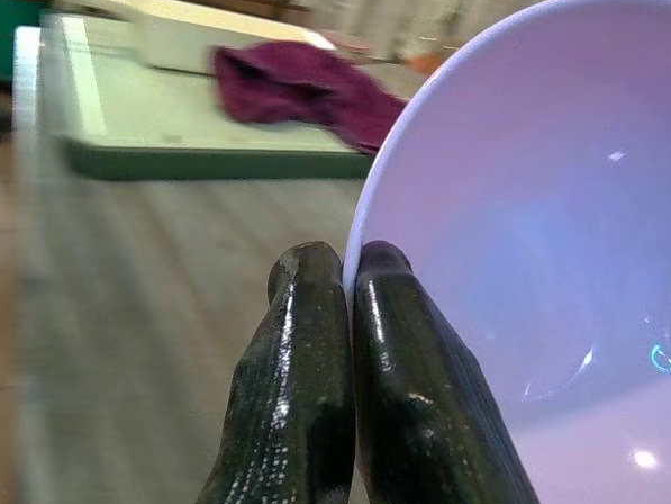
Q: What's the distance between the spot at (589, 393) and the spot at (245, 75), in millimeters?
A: 357 mm
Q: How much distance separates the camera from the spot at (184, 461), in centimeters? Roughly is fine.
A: 17 cm
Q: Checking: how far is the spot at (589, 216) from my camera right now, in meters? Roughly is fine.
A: 0.13 m
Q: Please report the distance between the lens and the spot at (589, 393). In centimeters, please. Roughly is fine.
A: 14 cm
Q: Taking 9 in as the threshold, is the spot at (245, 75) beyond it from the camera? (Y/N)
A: Y
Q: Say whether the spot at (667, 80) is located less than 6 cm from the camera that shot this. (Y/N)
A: N
